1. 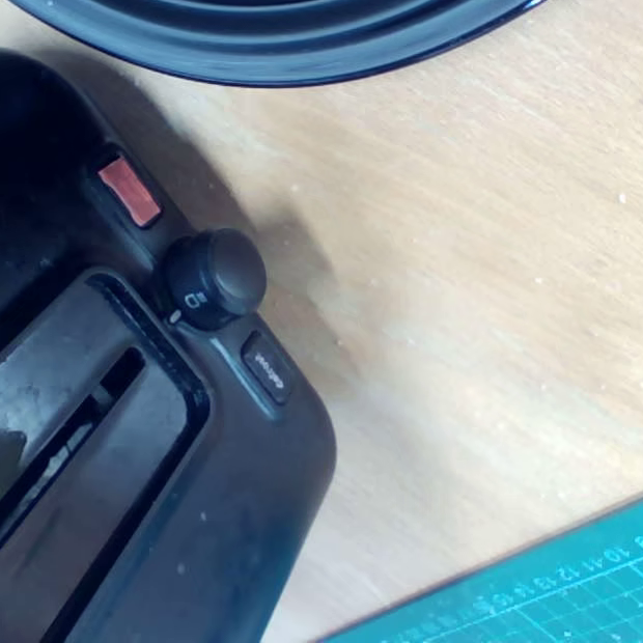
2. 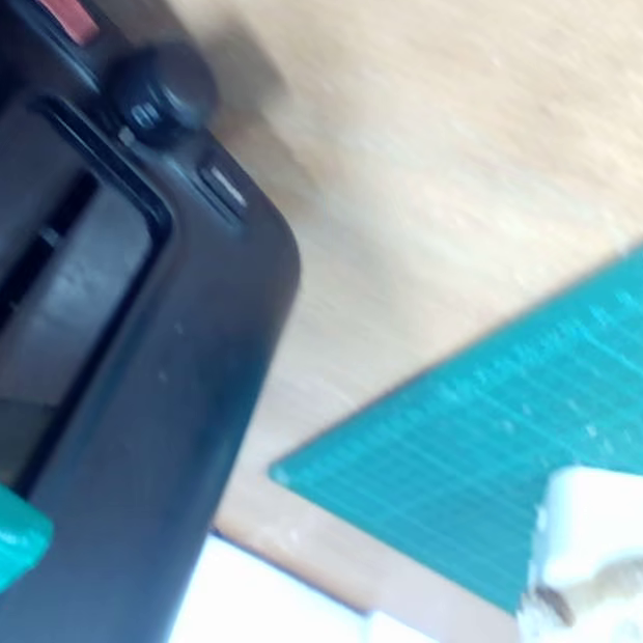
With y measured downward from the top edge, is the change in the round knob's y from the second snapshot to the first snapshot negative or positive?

positive

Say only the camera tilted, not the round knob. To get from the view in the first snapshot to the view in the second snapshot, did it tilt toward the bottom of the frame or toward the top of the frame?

toward the bottom of the frame

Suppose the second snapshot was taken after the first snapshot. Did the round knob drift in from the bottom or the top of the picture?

the bottom

